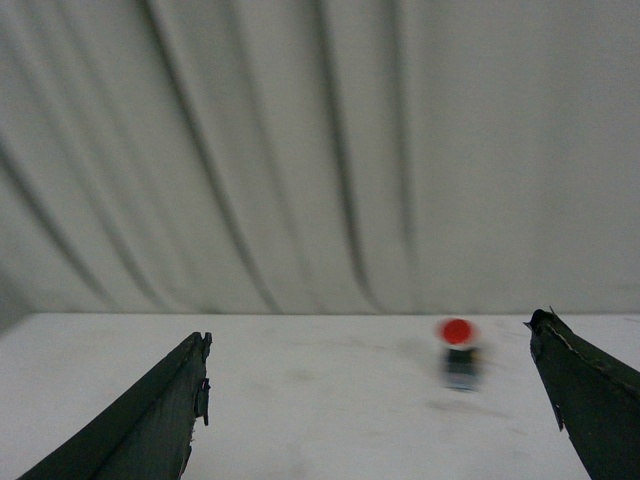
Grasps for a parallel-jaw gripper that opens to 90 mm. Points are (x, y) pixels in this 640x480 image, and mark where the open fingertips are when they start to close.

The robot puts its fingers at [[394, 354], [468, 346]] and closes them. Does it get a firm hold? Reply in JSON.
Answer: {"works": false, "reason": "finger_hits_object"}

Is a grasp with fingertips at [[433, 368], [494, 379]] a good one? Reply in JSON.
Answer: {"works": false, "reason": "misses"}

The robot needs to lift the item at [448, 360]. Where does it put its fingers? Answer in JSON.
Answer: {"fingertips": [[421, 353], [496, 346]]}

